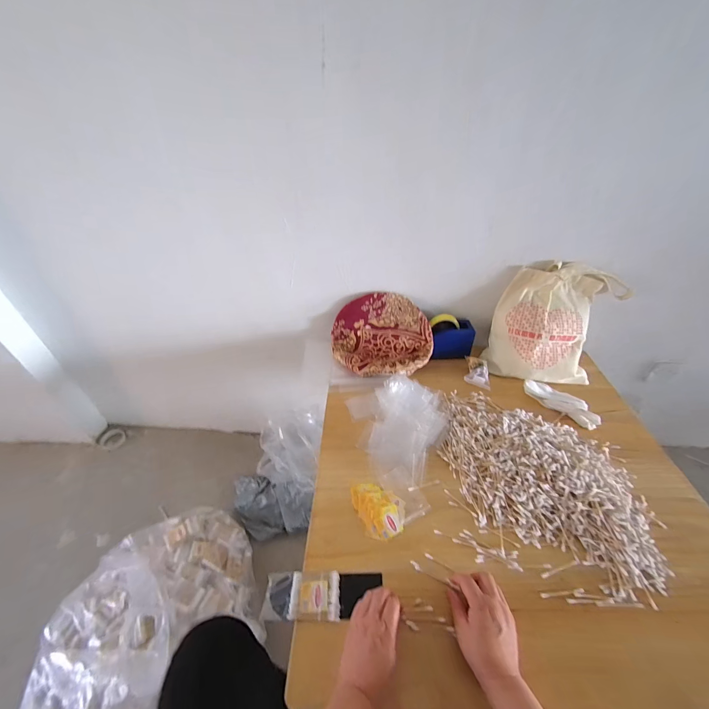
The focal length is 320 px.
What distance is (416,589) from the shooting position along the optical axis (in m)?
0.519

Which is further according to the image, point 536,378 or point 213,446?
point 213,446

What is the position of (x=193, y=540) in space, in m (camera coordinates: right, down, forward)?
(-0.459, 0.532, 0.902)

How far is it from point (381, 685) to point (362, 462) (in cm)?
33.3

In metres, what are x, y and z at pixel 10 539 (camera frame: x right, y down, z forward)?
(-1.049, 0.564, 0.961)

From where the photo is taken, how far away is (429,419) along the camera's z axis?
72.4 centimetres

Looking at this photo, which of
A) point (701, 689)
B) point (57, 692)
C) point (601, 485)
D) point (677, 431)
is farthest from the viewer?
point (677, 431)

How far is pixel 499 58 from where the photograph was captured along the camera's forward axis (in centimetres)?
55.8

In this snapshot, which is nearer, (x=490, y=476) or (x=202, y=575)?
(x=490, y=476)

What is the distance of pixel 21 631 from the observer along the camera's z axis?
33.89 inches

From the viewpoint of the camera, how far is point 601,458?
0.642 meters

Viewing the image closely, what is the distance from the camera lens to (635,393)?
1.557m

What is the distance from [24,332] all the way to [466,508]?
1398 mm

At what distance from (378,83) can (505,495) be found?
33.74 inches

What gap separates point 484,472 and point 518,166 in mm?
643

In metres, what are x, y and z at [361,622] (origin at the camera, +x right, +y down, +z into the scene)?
(0.010, 0.378, 0.446)

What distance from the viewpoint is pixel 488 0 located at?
513 mm

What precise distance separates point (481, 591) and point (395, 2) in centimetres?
96.9

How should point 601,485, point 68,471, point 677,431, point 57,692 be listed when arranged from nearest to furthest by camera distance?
point 601,485 → point 57,692 → point 68,471 → point 677,431

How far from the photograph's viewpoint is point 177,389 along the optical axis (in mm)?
1215

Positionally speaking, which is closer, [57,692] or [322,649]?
[322,649]

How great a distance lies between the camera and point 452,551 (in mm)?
557

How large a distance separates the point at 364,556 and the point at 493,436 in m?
0.360
